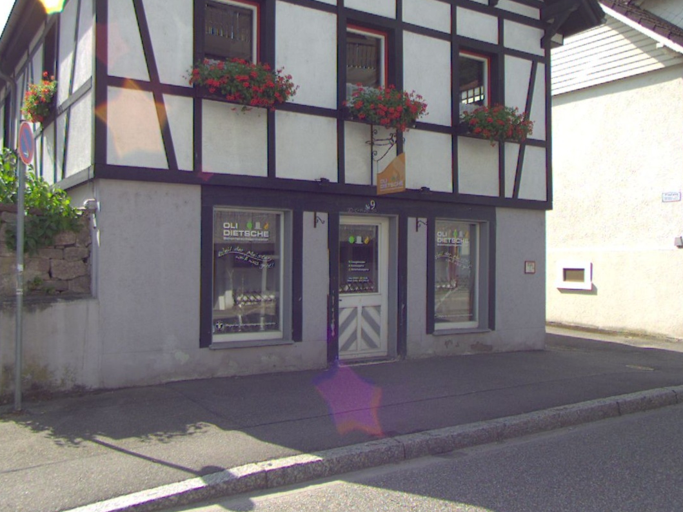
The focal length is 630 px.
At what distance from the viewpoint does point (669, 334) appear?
13168 mm

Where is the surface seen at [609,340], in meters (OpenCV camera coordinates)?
(4.98, 1.52, 12.63)

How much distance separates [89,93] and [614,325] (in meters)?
11.8

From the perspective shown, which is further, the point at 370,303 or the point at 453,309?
the point at 453,309

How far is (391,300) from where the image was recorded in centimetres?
940

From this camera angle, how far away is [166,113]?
728 centimetres

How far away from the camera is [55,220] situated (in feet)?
22.5

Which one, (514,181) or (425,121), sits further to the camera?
(514,181)

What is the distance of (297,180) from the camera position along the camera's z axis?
833 centimetres

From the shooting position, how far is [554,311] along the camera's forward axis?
15.5 m

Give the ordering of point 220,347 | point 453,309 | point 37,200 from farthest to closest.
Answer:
point 453,309
point 220,347
point 37,200

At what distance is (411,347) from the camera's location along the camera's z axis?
9.58 metres

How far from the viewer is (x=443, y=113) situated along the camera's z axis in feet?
32.6

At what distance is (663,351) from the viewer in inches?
456

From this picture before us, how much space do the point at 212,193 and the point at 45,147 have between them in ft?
9.92

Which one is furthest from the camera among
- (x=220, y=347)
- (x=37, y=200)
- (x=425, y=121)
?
(x=425, y=121)

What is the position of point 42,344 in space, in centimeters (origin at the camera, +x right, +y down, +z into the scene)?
(-322, 91, 652)

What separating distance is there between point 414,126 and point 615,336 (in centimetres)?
637

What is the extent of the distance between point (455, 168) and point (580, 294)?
6.44m

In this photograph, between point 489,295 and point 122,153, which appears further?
point 489,295

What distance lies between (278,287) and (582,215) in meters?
9.07

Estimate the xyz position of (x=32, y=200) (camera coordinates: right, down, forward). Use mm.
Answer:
(-3475, -603, 6798)

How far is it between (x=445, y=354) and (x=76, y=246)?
551cm
